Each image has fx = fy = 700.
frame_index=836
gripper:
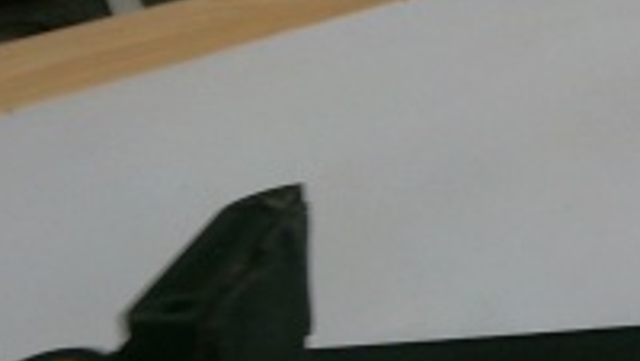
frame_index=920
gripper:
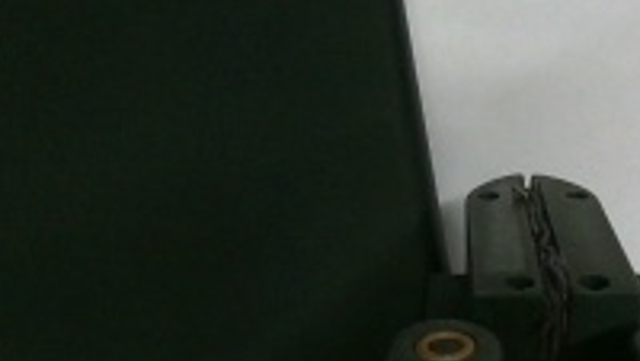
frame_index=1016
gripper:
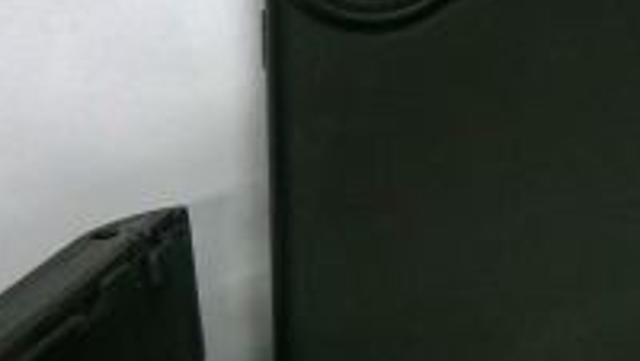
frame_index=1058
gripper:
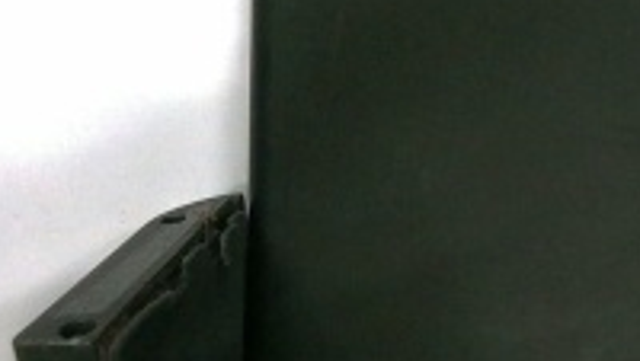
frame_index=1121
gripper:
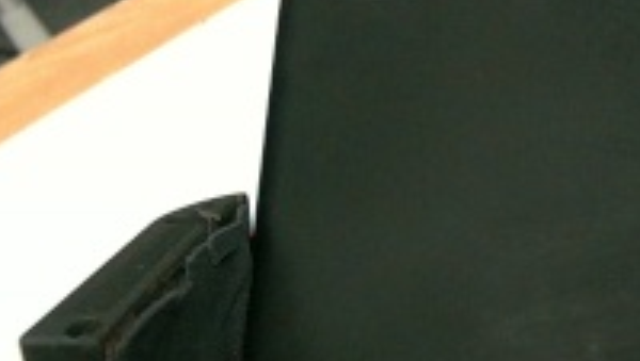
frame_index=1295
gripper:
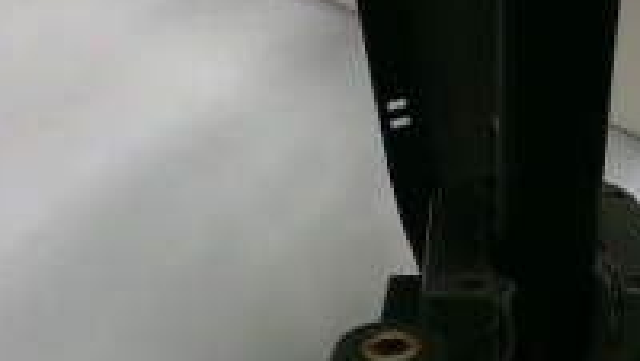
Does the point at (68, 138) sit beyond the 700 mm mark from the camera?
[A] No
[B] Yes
[A] No
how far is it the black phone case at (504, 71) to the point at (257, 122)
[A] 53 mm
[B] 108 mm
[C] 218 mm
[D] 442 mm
[C] 218 mm
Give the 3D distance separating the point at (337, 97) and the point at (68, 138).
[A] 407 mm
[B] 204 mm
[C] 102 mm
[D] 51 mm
[C] 102 mm
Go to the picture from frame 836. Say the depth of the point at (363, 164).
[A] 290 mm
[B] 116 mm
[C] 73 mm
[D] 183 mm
[A] 290 mm
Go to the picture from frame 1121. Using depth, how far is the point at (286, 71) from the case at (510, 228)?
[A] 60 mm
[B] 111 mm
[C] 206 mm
[A] 60 mm
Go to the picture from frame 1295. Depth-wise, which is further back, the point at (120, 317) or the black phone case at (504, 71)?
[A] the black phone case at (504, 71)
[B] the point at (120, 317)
[B] the point at (120, 317)
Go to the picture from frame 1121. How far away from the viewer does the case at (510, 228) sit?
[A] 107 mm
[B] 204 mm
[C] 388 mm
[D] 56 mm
[A] 107 mm
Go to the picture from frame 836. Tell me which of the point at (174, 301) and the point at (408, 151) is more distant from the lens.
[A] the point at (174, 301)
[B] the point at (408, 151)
[B] the point at (408, 151)
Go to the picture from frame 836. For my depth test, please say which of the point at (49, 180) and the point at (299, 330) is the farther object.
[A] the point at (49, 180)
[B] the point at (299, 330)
[A] the point at (49, 180)
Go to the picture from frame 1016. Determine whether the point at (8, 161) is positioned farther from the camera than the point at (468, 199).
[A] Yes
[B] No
[A] Yes
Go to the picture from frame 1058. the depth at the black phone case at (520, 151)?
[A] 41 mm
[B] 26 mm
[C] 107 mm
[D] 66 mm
[C] 107 mm
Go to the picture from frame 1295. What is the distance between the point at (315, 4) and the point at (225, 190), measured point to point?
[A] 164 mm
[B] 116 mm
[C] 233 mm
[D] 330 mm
[B] 116 mm
